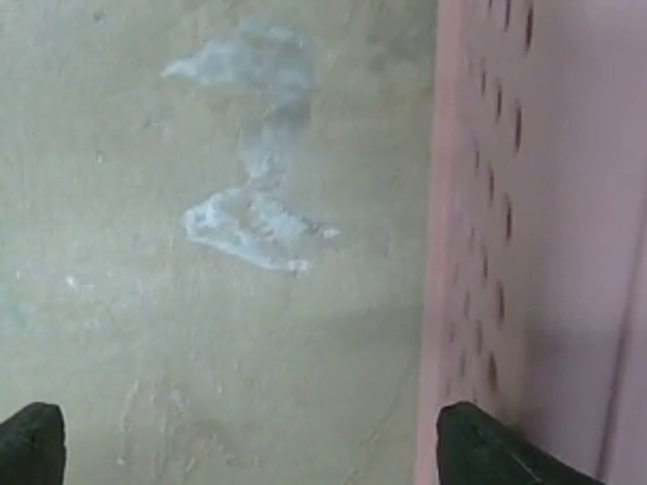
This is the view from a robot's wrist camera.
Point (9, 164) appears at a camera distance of 8.0 in.
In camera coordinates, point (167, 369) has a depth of 8.8 in.
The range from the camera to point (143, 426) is 9.1 in.
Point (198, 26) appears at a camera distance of 7.4 in.
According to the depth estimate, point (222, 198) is 8.0 in from the camera.
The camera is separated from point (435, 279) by 8.3 in.
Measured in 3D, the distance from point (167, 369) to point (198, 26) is 3.6 in.
